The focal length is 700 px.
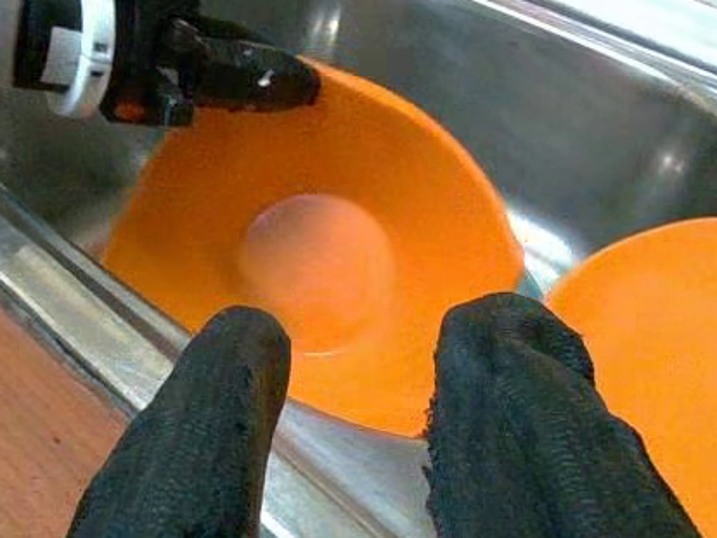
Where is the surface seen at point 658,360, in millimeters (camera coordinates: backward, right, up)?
(-232, 96, -30)

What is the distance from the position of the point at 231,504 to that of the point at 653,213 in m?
0.424

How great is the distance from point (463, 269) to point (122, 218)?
171 mm

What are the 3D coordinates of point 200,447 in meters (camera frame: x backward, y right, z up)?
(-0.068, -0.016, -0.018)

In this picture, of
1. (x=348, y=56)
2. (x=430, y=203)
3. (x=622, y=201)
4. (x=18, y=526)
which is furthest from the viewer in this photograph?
(x=348, y=56)

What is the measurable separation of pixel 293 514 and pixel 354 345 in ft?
0.658

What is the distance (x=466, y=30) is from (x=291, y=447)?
0.402 m

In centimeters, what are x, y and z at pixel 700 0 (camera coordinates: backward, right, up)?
(-49.9, 23.6, 18.6)

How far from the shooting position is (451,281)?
0.357 meters

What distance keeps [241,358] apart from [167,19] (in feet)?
0.738

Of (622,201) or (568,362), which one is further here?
(622,201)

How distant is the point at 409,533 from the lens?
17.6 cm

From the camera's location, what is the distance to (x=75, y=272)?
0.751 feet

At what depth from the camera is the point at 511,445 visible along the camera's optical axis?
74 millimetres

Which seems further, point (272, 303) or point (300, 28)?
point (300, 28)

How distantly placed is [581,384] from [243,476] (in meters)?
0.039

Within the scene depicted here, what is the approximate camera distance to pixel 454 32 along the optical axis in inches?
20.27

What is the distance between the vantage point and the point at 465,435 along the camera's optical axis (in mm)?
87

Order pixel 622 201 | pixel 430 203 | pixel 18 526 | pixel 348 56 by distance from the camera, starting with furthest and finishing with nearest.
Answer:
1. pixel 348 56
2. pixel 622 201
3. pixel 430 203
4. pixel 18 526

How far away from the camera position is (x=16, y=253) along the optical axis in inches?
9.05

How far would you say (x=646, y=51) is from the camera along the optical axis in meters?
0.472

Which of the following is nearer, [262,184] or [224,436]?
[224,436]

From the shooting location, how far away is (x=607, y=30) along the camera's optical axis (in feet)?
1.633
